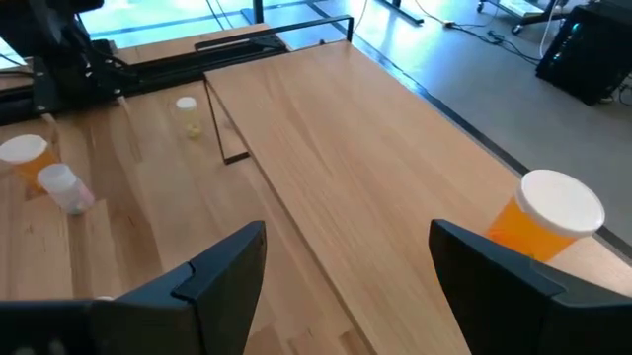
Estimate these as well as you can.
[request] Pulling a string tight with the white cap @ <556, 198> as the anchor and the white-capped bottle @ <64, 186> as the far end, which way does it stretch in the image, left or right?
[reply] Left.
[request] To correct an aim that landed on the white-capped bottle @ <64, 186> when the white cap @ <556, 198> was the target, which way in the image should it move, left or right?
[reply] Right.
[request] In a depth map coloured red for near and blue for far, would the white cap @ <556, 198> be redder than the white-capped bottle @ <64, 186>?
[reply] Yes.
